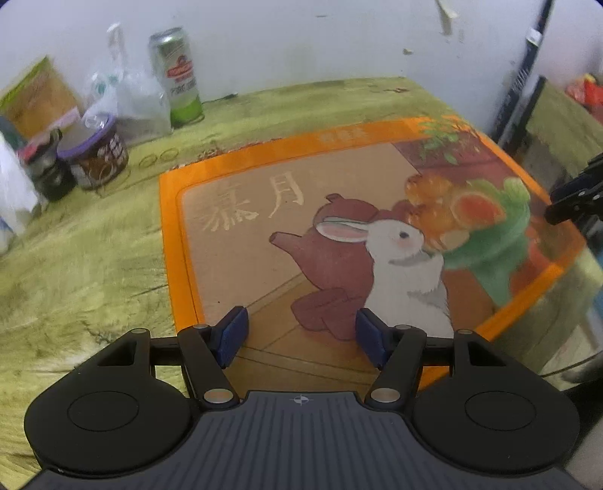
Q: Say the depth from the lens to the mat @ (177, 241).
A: From the lens, the mat @ (177, 241) is about 0.192 m away.
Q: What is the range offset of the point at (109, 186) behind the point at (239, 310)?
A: Subtracting the depth of the point at (239, 310) from that of the point at (109, 186) gives 0.196 m.
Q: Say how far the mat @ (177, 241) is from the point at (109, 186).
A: From the mat @ (177, 241) to the point at (109, 186) it is 0.239 m.
